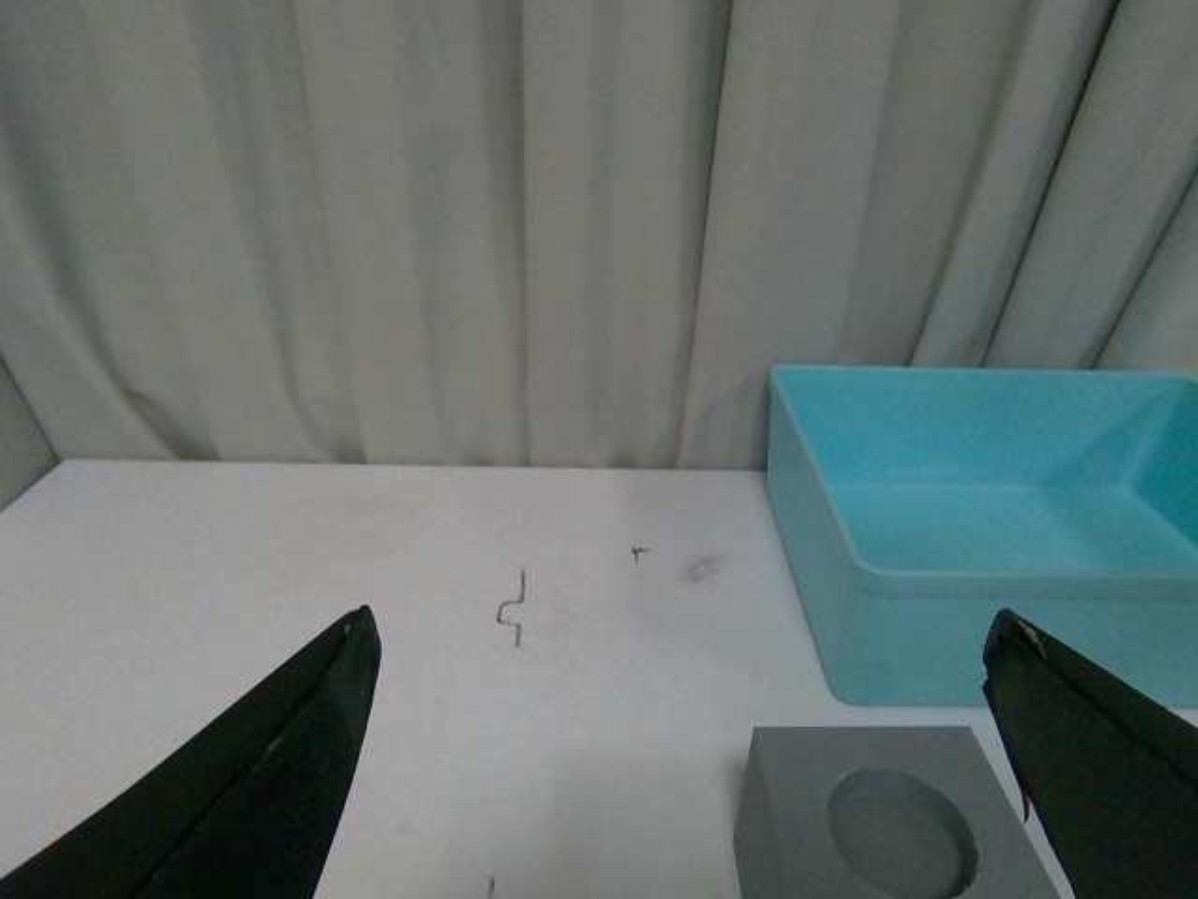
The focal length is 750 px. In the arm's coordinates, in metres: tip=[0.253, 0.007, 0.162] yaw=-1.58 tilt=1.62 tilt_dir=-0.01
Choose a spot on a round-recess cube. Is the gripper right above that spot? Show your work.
Round-recess cube: pixel (882, 825)
Where the gripper would land: below the picture
Gap right in the picture: about 0.105 m
Gap up in the picture: about 0.104 m
Picture right, in the arm's axes = (cos(yaw), sin(yaw)) = (cos(-1.58), sin(-1.58)) = (-0.009, -1.000)
Picture up, in the arm's axes = (-sin(yaw), cos(yaw)) = (1.000, -0.009)
Move = gap right * picture right + gap up * picture up = 0.105 * (-0.009, -1.000) + 0.104 * (1.000, -0.009) = (0.103, -0.106) m
Goal = tip + move = (0.253, 0.007) + (0.103, -0.106) = (0.356, -0.099) m
Length of the move = sqrt(0.103^2 + (-0.106)^2) = 0.148 m
Lined up (within 0.02 m)? 0.148 >= 0.02, so no
